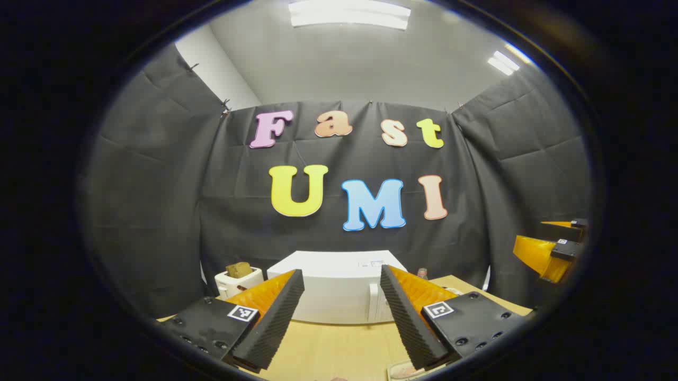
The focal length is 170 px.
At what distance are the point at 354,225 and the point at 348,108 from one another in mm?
1047

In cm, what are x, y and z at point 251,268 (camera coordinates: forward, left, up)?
(66.1, 42.7, -41.2)

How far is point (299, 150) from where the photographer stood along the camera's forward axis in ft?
3.528

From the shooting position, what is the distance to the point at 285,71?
1818 mm

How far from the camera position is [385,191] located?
1.007 meters

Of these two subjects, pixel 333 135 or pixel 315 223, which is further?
pixel 333 135

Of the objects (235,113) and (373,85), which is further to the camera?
(373,85)

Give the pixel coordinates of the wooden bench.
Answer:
(339,346)

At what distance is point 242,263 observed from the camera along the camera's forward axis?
595 mm

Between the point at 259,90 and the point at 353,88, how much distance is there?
5.227 feet

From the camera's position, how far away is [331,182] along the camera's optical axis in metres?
1.017

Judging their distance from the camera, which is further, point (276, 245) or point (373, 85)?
point (373, 85)

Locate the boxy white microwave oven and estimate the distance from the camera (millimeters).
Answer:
(333, 288), 440 millimeters

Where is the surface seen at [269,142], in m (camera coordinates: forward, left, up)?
(1.078, 0.505, 0.415)

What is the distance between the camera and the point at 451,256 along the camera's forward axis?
33.37 inches

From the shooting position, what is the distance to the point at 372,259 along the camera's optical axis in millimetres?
612

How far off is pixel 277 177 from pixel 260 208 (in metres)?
0.238

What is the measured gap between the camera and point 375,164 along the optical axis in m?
1.070

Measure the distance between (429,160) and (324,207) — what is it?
83.1 centimetres
